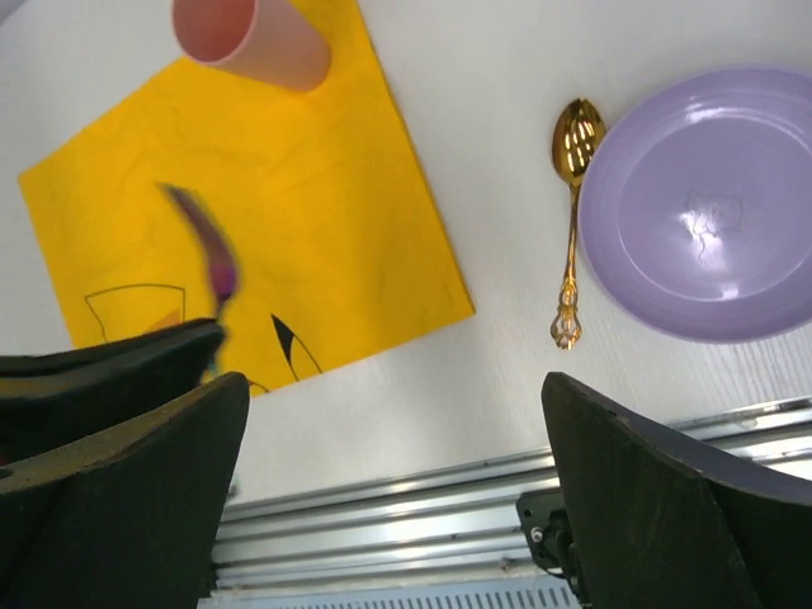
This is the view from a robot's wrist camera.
Q: hmm, the gold spoon seen at (579, 132)... left of my hand or right?
a. left b. right
A: b.
Q: Range to the purple plate seen at (694, 218)?
a. 20.5 cm b. 38.2 cm c. 11.0 cm
A: b.
Q: Estimate the camera's range to the gold spoon seen at (579, 132).
a. 16.5 cm b. 59.5 cm c. 25.3 cm d. 38.8 cm
A: d.
Q: Measure how far the cup seen at (263, 41) is from the gripper's fingertips.
a. 35.4 cm b. 51.6 cm c. 24.2 cm
A: a.
